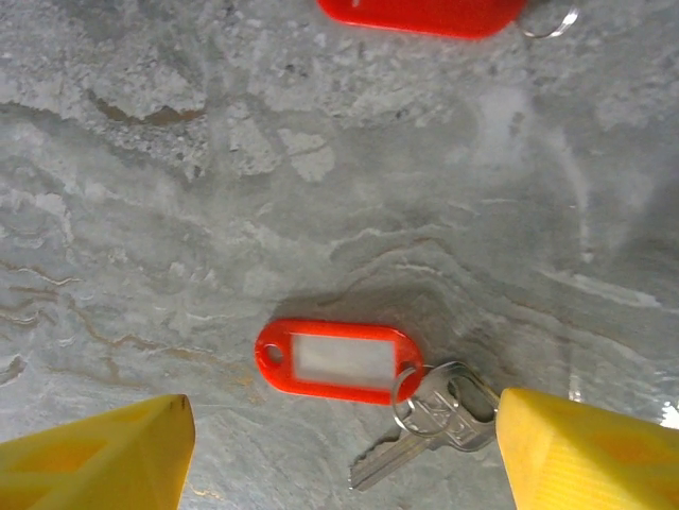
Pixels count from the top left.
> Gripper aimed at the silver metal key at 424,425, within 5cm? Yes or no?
yes
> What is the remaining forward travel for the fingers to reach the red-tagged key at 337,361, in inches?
The red-tagged key at 337,361: 0.9in.
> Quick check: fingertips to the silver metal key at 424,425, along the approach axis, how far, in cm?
1.3cm.
